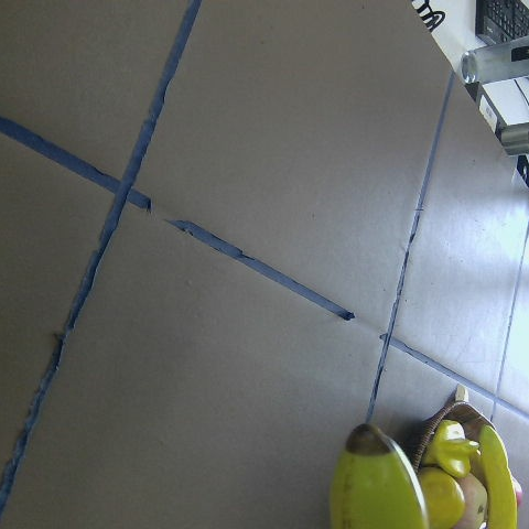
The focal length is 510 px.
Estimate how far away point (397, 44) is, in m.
0.616
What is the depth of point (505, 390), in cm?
93.3
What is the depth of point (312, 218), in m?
0.516
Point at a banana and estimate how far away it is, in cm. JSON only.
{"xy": [375, 493], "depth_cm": 16.9}
